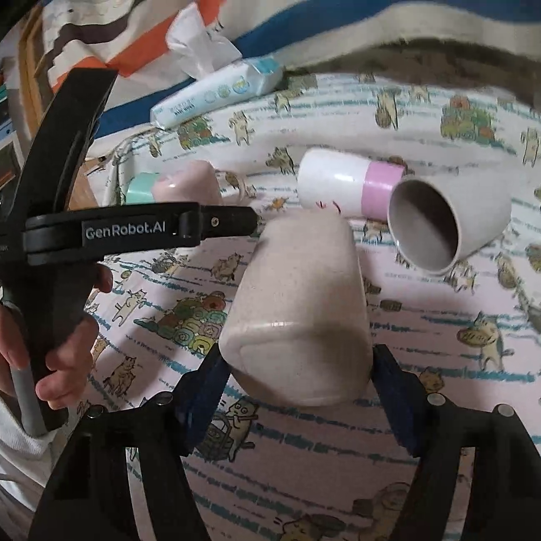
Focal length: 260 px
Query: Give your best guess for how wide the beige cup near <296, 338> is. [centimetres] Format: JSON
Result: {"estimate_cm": 6.1}
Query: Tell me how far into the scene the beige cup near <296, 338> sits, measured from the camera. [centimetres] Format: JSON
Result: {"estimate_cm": 9.5}
